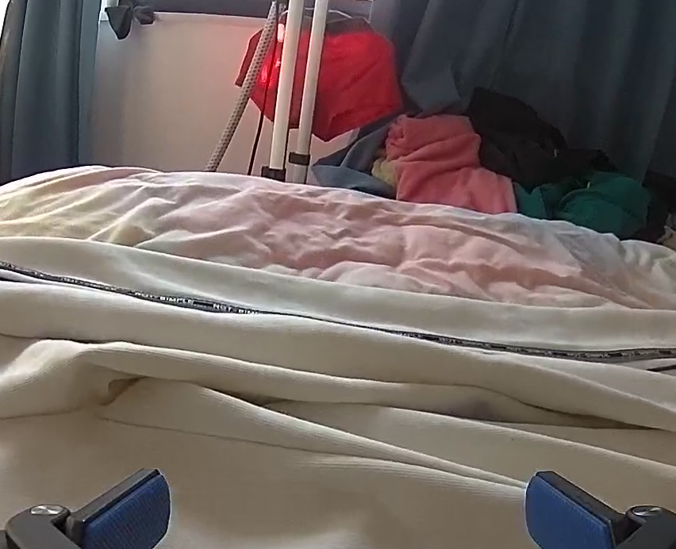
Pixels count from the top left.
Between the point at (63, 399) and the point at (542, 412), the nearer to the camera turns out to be the point at (63, 399).
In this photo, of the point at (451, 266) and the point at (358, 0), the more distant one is the point at (358, 0).
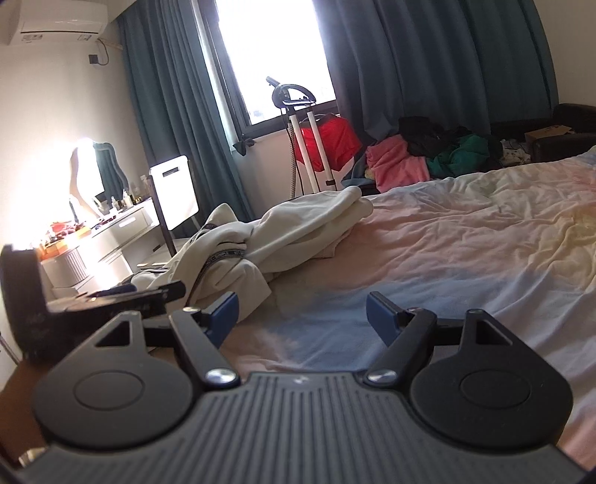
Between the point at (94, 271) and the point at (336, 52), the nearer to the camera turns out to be the point at (94, 271).
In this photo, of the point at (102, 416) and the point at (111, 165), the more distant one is the point at (111, 165).
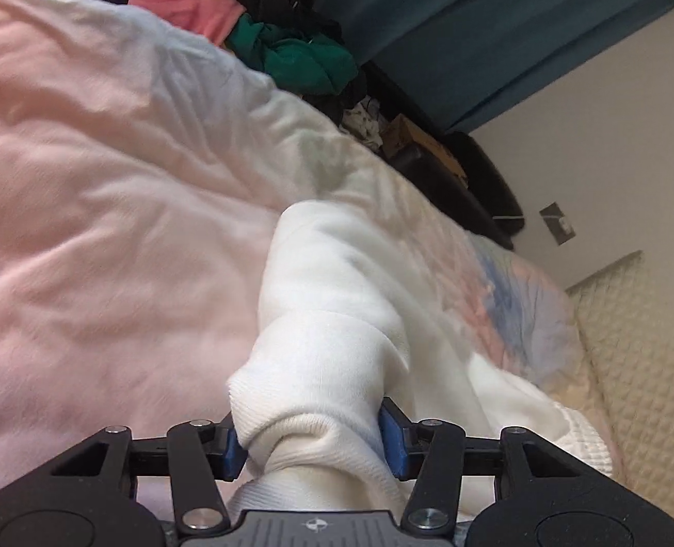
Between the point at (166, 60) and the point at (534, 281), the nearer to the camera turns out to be the point at (166, 60).
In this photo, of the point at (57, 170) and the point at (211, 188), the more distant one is the point at (211, 188).
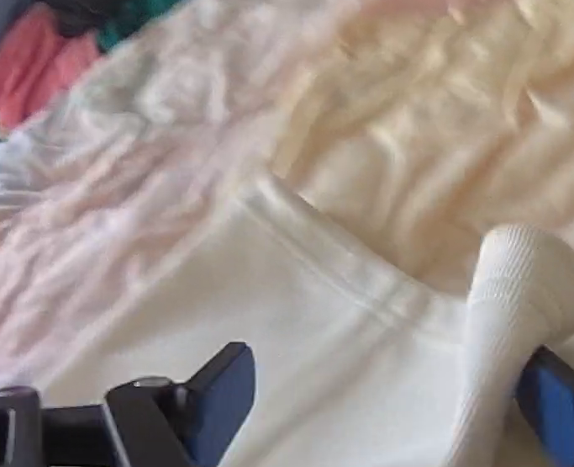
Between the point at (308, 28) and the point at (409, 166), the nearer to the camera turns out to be the point at (409, 166).
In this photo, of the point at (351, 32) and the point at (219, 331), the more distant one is the point at (351, 32).
